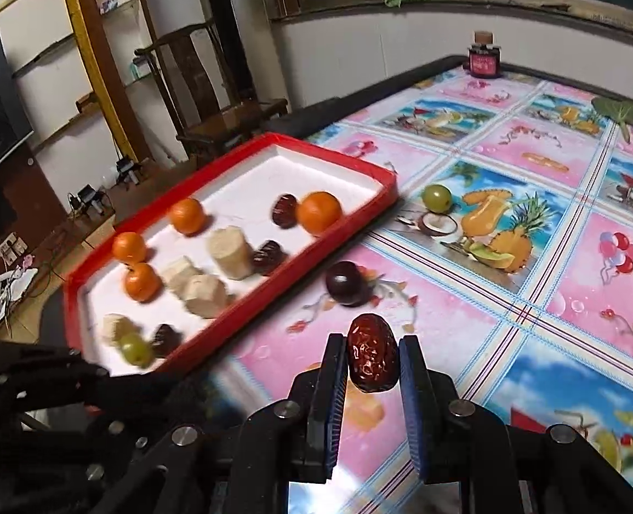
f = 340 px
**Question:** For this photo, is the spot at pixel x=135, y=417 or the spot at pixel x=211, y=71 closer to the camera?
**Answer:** the spot at pixel x=135, y=417

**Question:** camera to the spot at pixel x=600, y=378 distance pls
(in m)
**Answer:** ~0.134 m

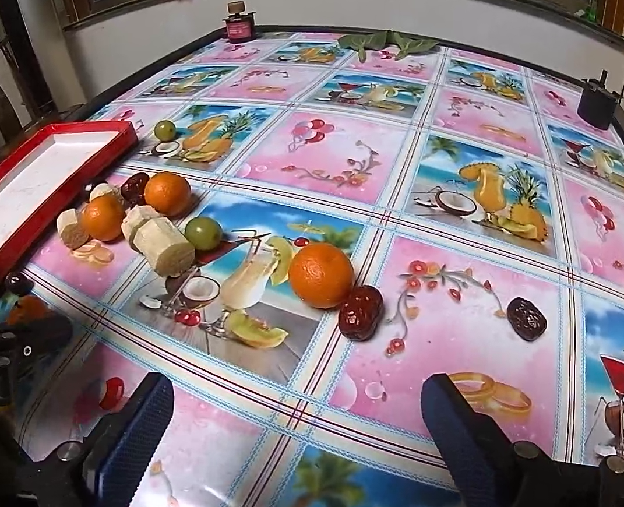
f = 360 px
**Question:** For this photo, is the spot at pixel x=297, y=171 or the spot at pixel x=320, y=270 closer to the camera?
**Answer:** the spot at pixel x=320, y=270

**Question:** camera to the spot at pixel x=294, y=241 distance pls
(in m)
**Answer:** ~0.245 m

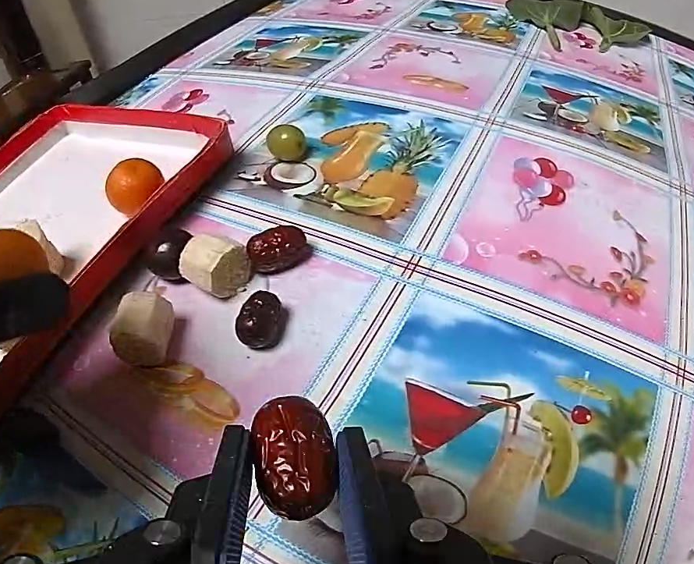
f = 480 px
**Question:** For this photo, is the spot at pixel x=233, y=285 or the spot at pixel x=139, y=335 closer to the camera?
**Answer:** the spot at pixel x=139, y=335

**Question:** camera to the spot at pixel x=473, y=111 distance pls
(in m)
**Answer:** ~0.329 m

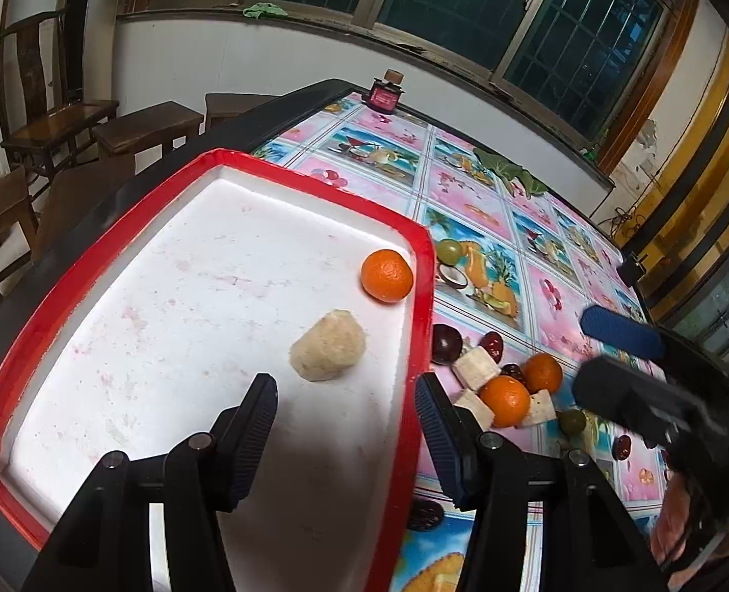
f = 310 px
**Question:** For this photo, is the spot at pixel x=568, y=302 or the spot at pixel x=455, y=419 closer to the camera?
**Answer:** the spot at pixel x=455, y=419

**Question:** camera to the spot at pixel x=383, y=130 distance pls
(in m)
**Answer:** ~0.470 m

